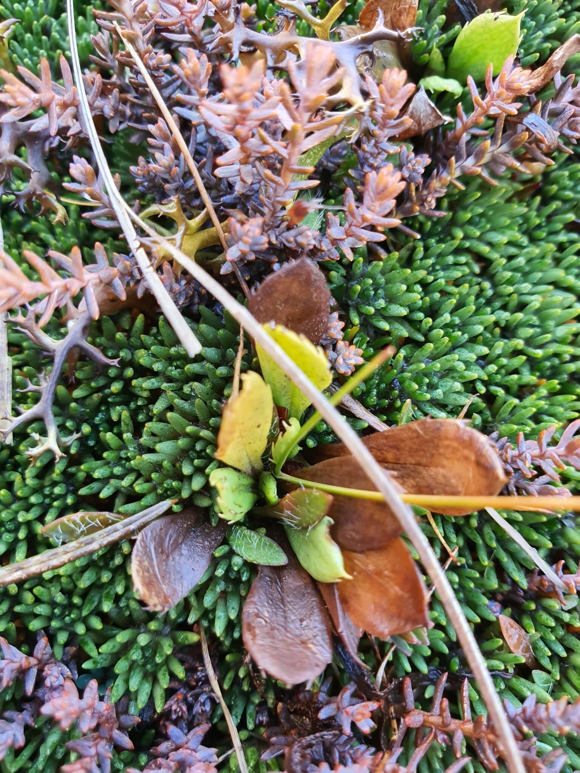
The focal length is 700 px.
(1) How wide does the hand have to open to take the small brown leaf fragment at (x=433, y=459)? Measure in centimetres. Round it.
Solution: 1 cm.
(2) What would the small brown leaf fragment at (x=433, y=459) measure tip to tip? Measure in centimetres. Round it.
Solution: 2 cm.
(3) If I'm looking through this camera, how far away is the small brown leaf fragment at (x=433, y=459)? Measure in centimetres. Round it.
Solution: 8 cm.
(4) Checking: how far is the green plant stem at (x=347, y=390) from my camera right now? Measure in centimetres. Round it.
Solution: 7 cm.
